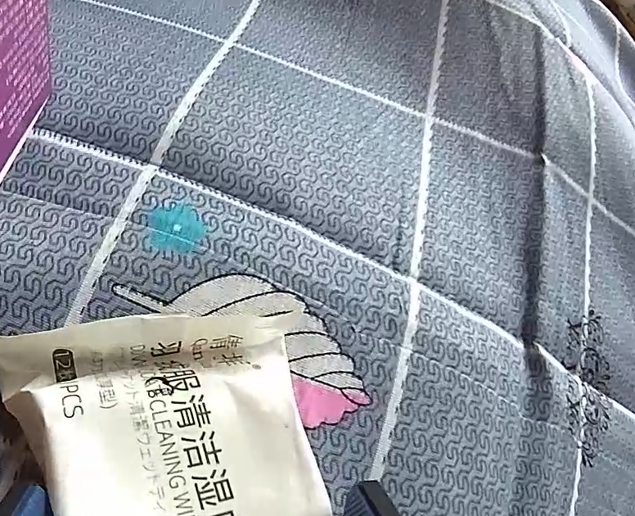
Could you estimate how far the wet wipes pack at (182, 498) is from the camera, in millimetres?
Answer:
Approximately 104 millimetres.
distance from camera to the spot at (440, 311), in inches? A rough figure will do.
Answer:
Approximately 7 inches.
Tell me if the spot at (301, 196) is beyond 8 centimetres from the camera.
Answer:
Yes.
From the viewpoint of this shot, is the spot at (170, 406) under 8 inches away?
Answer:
Yes.
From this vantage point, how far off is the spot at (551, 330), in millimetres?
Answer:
Approximately 205 millimetres.
